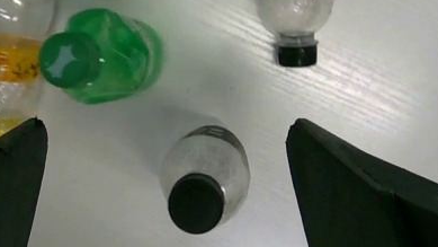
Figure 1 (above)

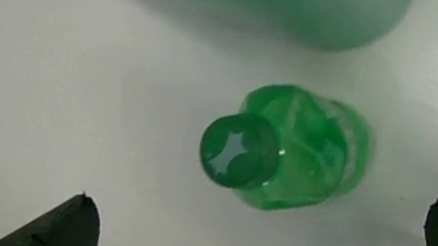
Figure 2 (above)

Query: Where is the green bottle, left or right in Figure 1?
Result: left
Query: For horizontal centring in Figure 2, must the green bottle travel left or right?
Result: left
